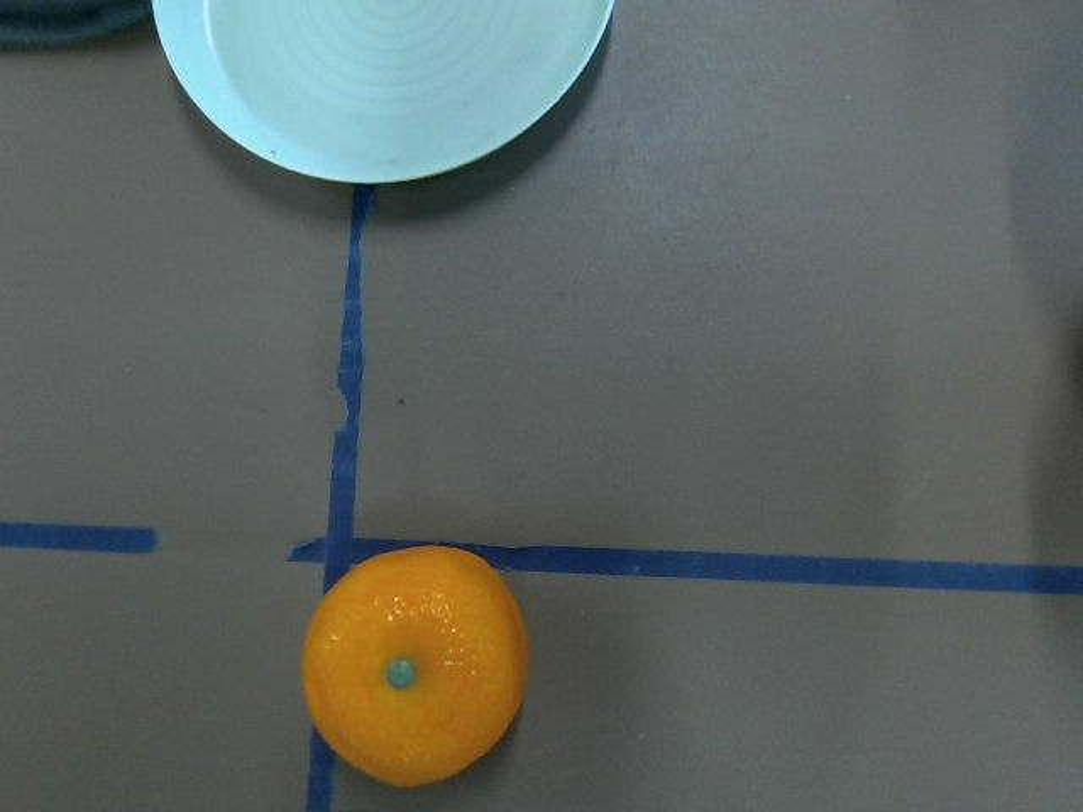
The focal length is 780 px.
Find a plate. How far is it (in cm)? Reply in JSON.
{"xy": [359, 92], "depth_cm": 31.4}
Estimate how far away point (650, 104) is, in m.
0.308
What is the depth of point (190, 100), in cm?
32.2
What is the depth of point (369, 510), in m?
0.297
